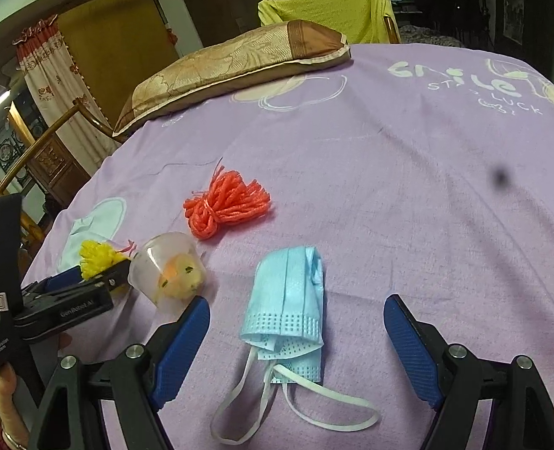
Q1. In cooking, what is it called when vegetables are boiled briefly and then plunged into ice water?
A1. Blanching

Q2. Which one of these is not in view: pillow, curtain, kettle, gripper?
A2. Kettle

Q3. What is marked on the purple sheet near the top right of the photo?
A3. It has pale lettering and drawn shapes on it.

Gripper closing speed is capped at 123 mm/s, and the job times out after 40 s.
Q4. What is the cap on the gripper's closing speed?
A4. 123 mm/s

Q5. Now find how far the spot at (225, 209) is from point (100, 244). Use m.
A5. 0.122 meters

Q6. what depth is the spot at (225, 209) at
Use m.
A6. 0.195 meters

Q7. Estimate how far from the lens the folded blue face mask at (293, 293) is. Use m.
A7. 0.121 meters

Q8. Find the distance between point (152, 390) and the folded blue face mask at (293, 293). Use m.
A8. 0.079 meters

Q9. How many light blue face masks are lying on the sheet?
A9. Just one

